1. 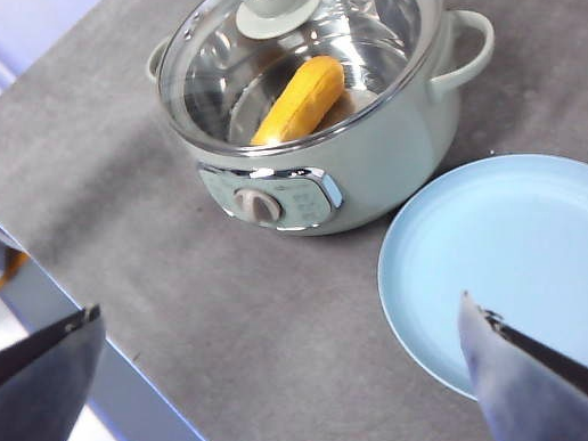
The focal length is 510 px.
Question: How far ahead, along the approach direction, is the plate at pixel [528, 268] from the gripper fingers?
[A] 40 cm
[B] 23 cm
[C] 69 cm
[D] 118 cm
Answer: [B]

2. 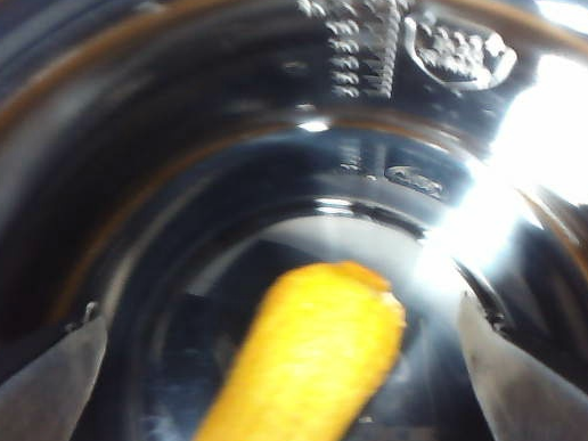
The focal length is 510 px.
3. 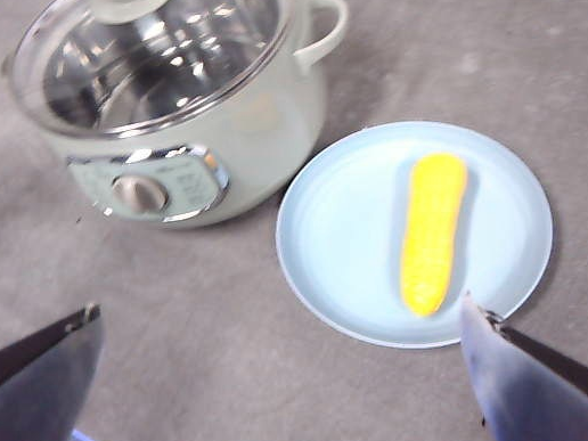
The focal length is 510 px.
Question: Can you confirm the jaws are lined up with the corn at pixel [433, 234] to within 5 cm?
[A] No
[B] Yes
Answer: [A]

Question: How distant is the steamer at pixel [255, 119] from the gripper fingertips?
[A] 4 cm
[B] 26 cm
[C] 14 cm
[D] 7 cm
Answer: [B]

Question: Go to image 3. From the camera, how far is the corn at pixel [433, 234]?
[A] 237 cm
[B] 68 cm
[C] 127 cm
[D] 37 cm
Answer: [D]

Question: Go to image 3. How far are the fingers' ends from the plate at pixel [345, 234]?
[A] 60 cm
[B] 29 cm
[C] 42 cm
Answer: [B]

